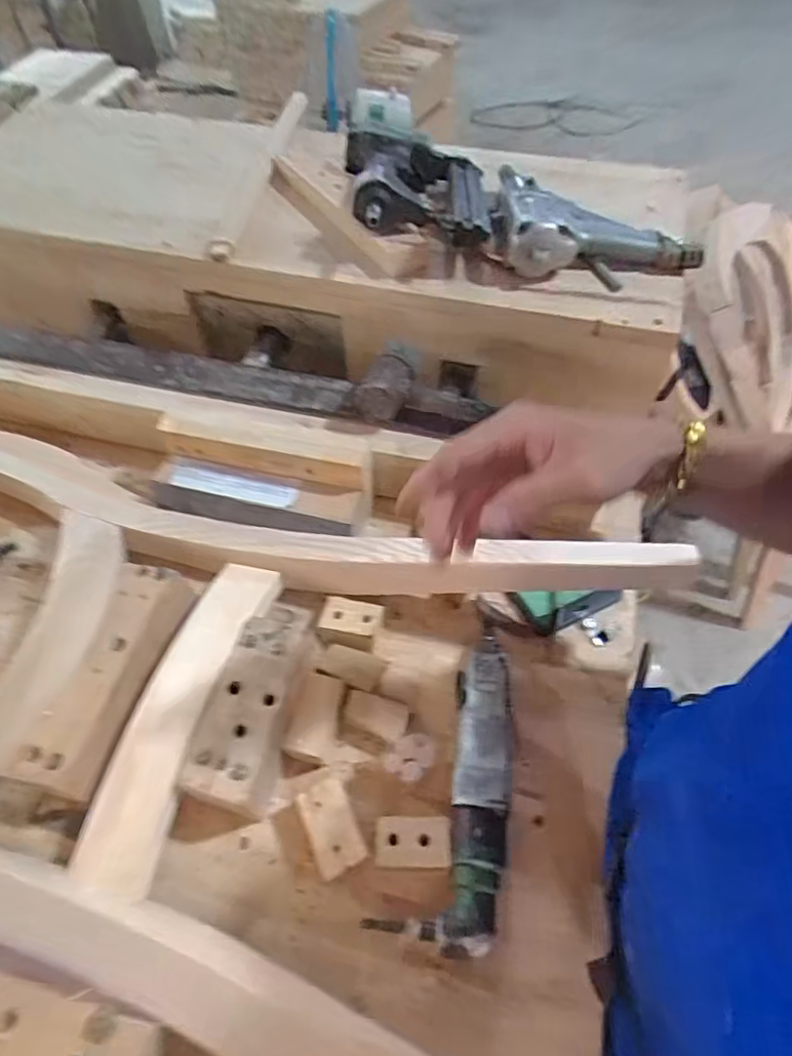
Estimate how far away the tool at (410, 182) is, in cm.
69.4
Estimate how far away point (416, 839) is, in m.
0.455
